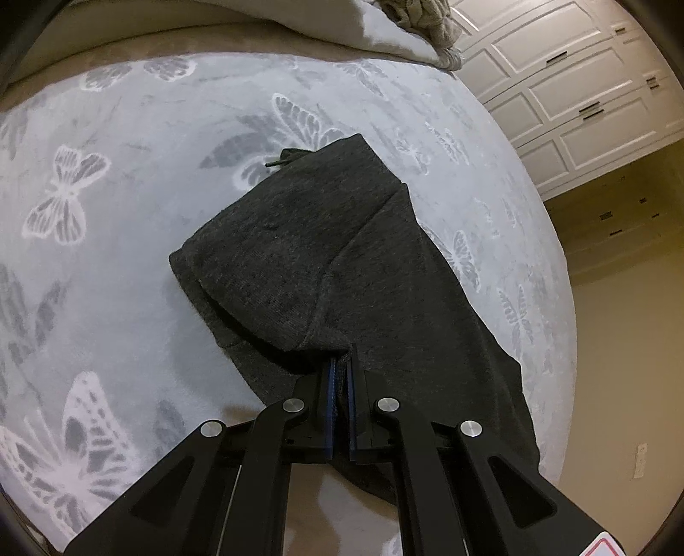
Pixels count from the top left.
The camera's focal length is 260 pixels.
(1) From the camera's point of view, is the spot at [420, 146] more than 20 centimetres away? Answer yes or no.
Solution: yes
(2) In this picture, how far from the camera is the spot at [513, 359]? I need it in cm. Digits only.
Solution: 26.8
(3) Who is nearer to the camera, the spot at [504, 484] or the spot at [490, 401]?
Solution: spot at [504, 484]
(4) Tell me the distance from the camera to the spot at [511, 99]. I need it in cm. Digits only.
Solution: 126.8
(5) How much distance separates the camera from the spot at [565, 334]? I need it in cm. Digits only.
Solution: 63.6
